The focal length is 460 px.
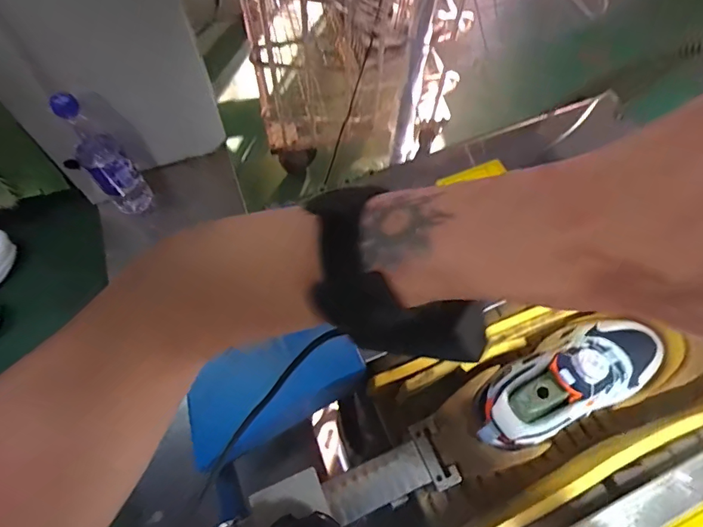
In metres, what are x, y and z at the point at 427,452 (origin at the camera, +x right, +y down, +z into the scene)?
(0.068, 0.170, 0.410)

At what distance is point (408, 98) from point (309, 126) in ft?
1.18

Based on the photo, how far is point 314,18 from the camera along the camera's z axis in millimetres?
1735

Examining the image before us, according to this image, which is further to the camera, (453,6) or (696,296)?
(453,6)

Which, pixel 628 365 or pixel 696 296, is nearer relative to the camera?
pixel 696 296

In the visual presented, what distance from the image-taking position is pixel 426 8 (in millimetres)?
922

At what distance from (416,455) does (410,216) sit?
30.0 cm

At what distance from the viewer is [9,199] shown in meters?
0.78

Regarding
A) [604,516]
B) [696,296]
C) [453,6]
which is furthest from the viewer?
[453,6]

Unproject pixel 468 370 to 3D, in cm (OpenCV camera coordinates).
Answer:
(12.0, 11.0, 46.8)

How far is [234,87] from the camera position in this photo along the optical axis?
1.69m

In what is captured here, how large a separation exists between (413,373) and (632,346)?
23.7 centimetres

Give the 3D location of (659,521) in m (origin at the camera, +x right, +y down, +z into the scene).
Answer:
(0.244, 0.205, 0.361)

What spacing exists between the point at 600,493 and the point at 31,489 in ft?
1.34

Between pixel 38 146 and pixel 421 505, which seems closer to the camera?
pixel 421 505

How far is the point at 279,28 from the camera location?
154.4cm

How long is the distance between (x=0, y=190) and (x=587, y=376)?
2.906 feet

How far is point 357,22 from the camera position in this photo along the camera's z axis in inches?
44.62

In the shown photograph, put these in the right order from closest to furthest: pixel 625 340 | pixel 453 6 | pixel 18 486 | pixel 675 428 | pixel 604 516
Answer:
pixel 18 486 < pixel 604 516 < pixel 675 428 < pixel 625 340 < pixel 453 6

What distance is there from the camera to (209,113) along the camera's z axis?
876 millimetres

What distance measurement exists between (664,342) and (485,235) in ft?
1.39

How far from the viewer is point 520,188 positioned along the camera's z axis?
168mm

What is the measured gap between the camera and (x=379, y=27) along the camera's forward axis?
1145 mm
